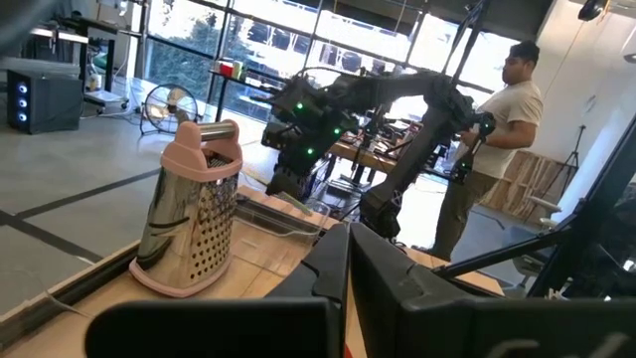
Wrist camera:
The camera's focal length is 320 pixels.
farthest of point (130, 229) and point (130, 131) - Point (130, 131)
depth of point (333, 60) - 4.49 meters
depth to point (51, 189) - 2.10 meters
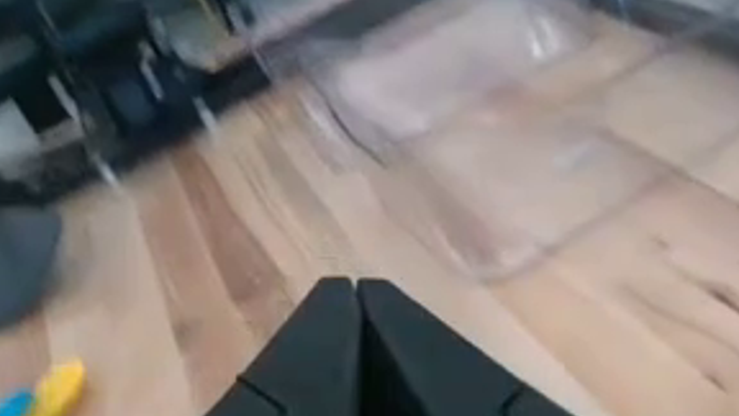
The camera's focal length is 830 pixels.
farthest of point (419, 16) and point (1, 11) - Point (1, 11)
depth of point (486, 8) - 0.77 meters
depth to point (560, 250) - 0.48 meters
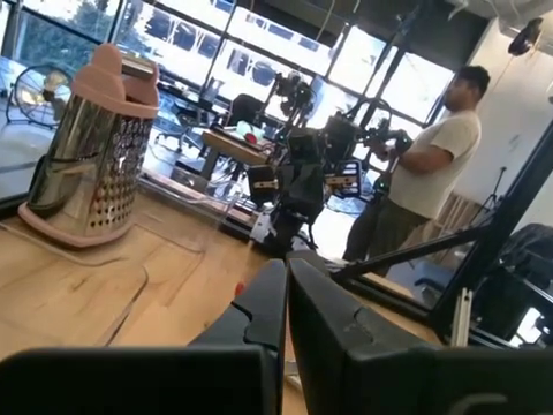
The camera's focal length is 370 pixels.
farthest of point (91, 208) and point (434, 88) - Point (434, 88)
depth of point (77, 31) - 4.35 meters
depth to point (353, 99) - 4.52 meters
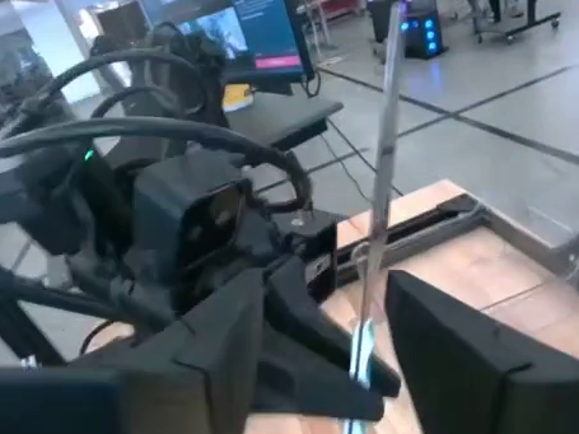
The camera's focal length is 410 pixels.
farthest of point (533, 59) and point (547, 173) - Point (533, 59)
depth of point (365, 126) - 3.66 meters
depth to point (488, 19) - 4.91 meters
